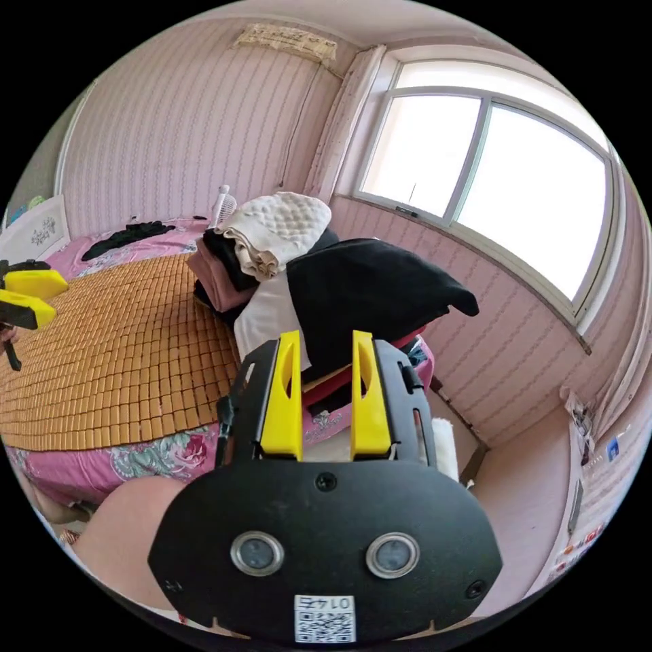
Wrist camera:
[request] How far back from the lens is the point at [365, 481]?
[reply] Depth: 4.3 cm.
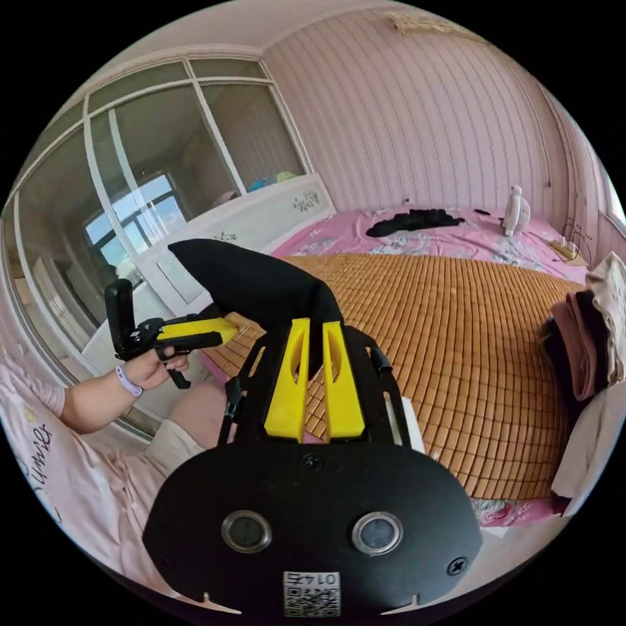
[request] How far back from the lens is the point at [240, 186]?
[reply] Depth: 123.1 cm.
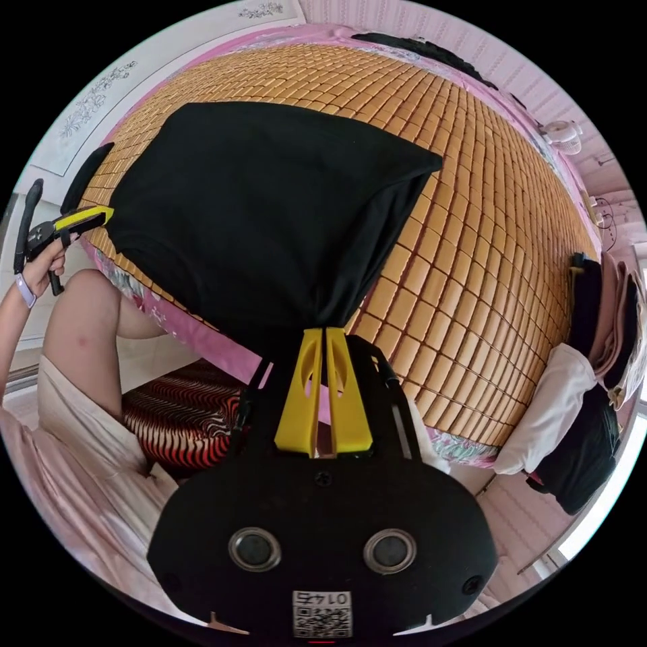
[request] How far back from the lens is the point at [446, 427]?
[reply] Depth: 19.5 cm.
